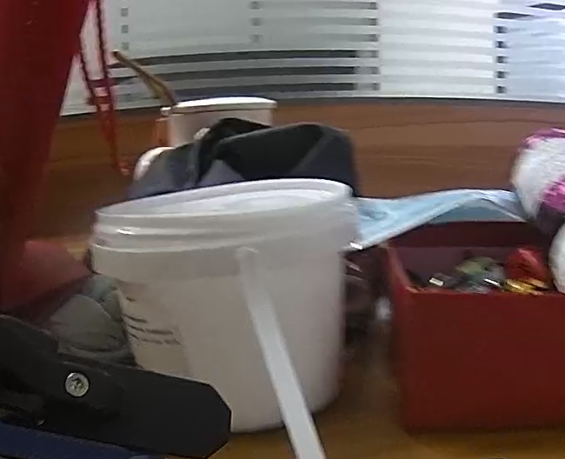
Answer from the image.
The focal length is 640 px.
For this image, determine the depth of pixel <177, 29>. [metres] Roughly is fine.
0.75m
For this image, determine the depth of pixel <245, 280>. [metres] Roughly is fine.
0.25m
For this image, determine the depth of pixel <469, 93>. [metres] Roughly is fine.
0.83m
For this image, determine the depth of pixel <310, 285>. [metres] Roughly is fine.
0.26m
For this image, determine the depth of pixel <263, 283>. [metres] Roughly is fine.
0.25m
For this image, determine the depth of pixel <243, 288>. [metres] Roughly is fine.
0.25m
